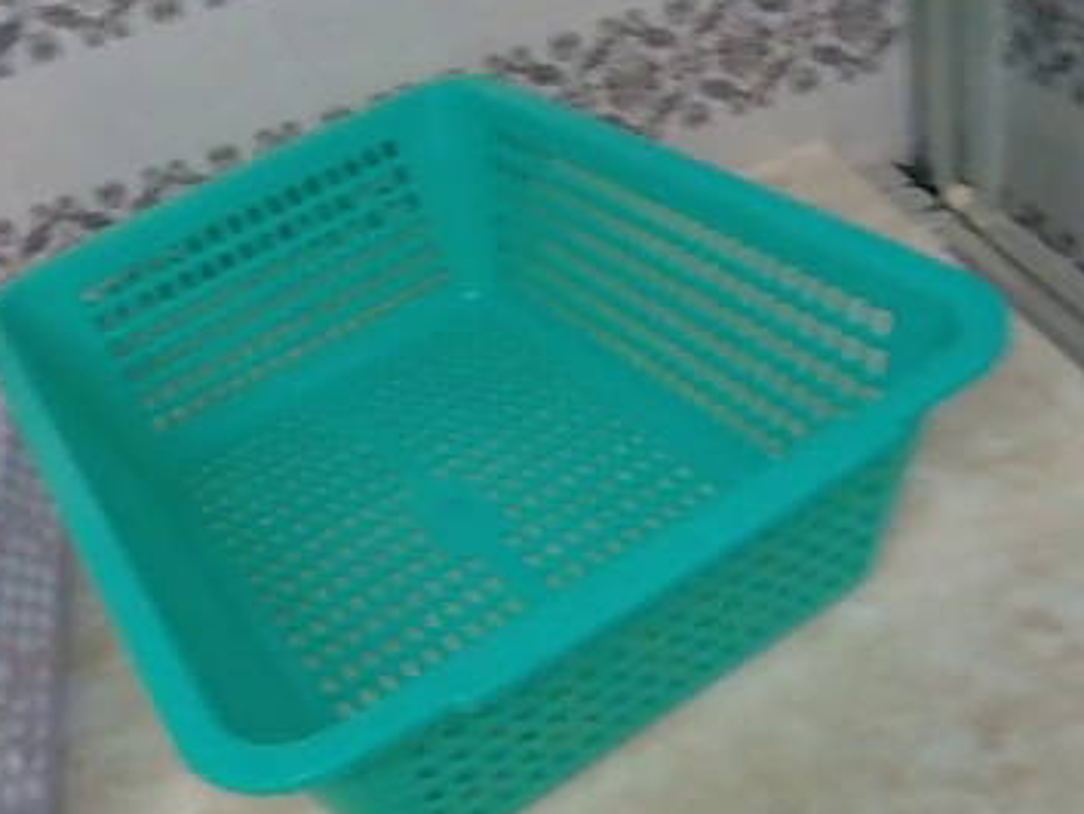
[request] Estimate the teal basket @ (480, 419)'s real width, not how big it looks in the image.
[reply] 261mm
